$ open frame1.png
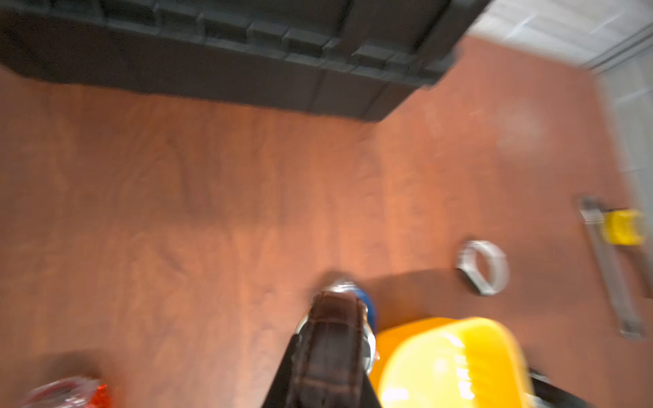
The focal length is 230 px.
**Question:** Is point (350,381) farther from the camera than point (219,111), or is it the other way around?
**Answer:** Point (219,111).

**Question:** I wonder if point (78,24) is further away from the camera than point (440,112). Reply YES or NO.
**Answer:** NO.

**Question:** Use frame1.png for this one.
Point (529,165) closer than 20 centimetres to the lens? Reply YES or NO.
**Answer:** NO.

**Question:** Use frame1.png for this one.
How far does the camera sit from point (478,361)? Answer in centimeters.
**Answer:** 27.1 centimetres.

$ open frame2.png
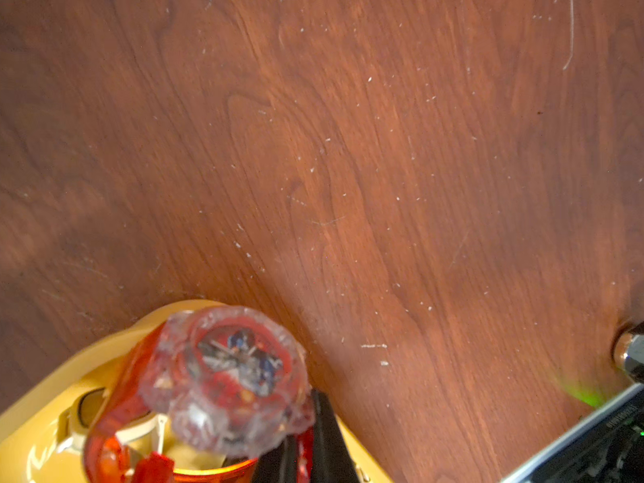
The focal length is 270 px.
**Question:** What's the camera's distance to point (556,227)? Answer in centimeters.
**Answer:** 20.8 centimetres.

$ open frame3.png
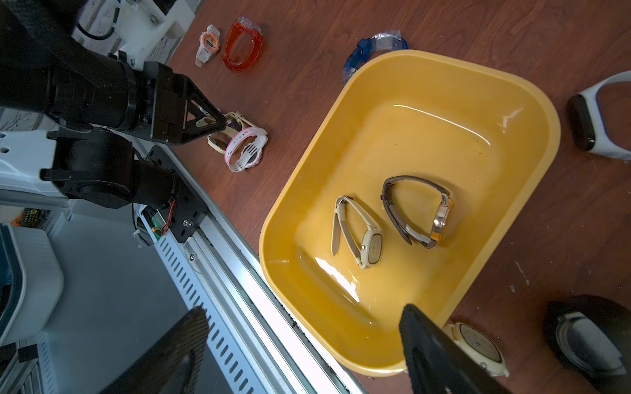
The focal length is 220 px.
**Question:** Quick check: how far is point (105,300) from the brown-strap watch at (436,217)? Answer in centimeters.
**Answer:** 53.8 centimetres.

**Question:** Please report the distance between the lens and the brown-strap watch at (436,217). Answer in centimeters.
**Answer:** 18.5 centimetres.

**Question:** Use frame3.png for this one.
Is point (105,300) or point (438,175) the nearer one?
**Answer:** Point (438,175).

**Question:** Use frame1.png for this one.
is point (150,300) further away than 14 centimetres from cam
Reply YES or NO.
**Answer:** YES.

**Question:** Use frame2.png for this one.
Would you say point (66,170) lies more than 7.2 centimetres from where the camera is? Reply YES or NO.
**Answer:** YES.

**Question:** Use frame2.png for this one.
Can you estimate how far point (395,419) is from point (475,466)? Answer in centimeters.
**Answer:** 9.9 centimetres.

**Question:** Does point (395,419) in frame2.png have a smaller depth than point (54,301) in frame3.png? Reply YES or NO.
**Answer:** YES.

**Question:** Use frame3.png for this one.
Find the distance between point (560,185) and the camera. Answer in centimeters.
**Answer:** 19.0 centimetres.

